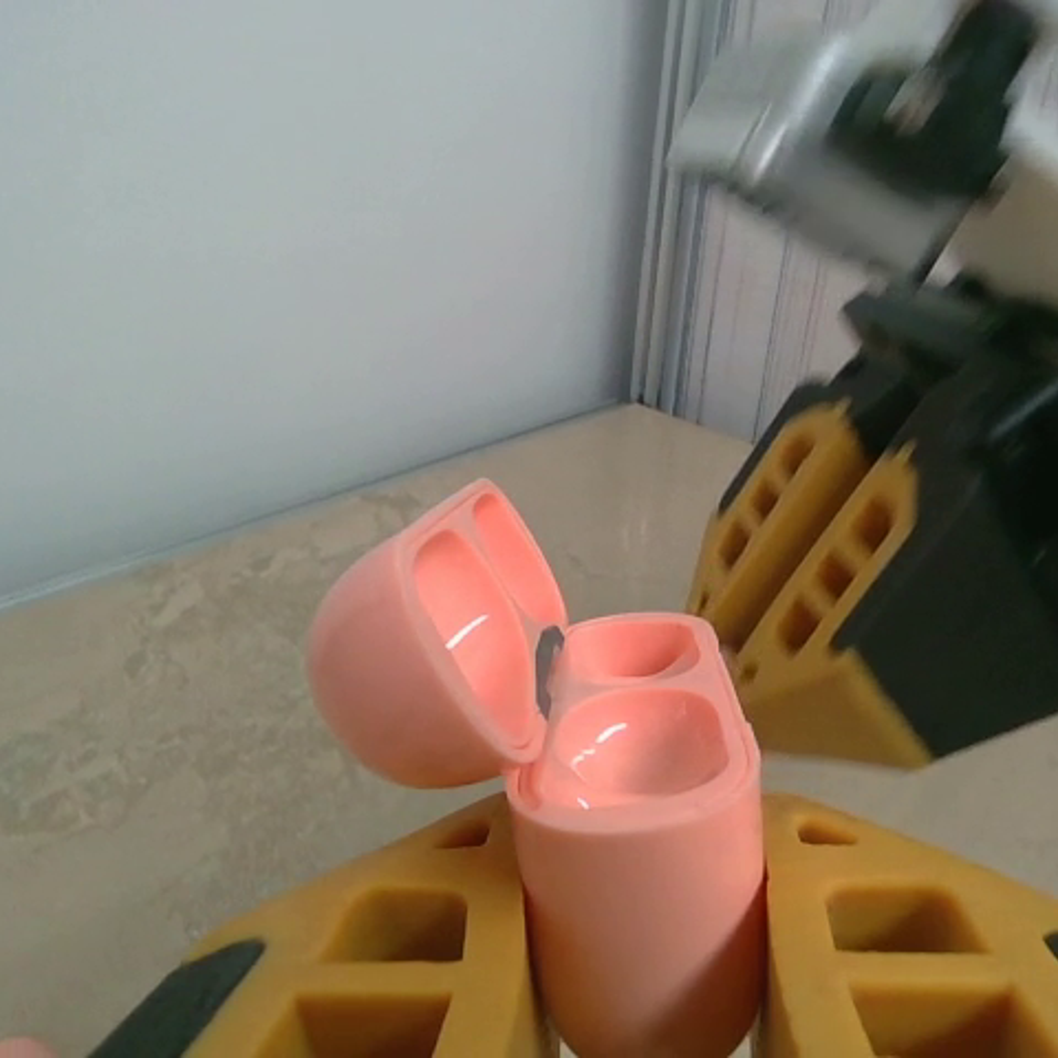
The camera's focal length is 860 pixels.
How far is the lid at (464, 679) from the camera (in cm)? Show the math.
Actual size ≈ 2.1 cm
Opposite edges: (377, 549), (520, 764)
Size in the image = sqrt((520 - 377)^2 + (764 - 549)^2) = 258 px
Distance from the camera = focal length * actual size / size in the image = 860 * 2.1 / 258 = 7.0 cm
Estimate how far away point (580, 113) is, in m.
0.83
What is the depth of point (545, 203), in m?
0.84
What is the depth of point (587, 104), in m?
0.83
